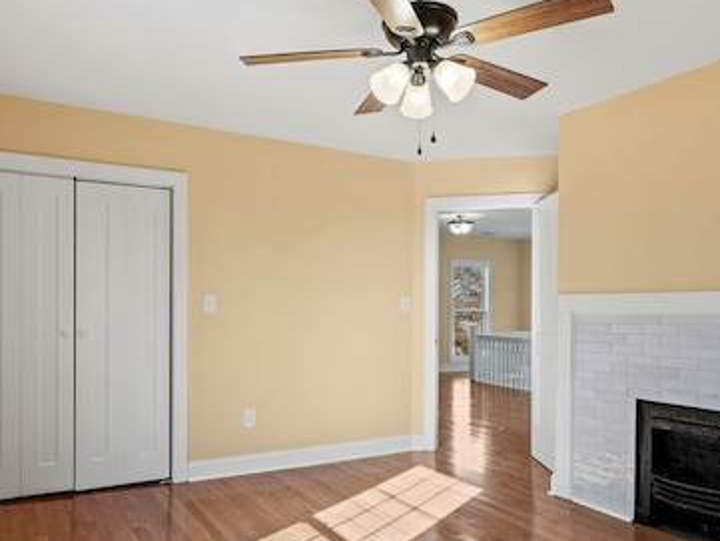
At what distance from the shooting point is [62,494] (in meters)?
3.72

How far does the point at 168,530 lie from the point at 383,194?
9.62 feet

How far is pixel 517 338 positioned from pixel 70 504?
725 cm

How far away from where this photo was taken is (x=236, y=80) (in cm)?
345

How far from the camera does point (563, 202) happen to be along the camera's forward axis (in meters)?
4.04

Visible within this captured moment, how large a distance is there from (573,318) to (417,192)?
1.78 m

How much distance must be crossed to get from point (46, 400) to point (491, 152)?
11.5 ft

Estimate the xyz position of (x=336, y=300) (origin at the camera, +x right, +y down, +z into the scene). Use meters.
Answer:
(-0.18, 0.23, 4.78)

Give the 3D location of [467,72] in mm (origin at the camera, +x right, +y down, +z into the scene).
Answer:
(392, -715, 2376)

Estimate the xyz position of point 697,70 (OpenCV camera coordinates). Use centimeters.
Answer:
(168, -99, 327)

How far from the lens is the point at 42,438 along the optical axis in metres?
3.70

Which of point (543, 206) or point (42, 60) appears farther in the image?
point (543, 206)

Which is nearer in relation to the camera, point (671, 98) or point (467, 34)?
point (467, 34)

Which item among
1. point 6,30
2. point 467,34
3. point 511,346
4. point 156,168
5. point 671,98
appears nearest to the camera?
point 467,34

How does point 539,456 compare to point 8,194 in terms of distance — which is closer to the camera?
point 8,194

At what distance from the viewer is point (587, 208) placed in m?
3.88

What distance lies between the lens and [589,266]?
3.85 m

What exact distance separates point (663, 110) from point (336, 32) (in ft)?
5.97

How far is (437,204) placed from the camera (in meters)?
5.11

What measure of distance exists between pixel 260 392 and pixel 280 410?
0.21m

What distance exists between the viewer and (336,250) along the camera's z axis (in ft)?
15.7

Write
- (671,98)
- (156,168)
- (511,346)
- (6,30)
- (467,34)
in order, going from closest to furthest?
(467,34), (6,30), (671,98), (156,168), (511,346)

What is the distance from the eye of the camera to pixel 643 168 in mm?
3546
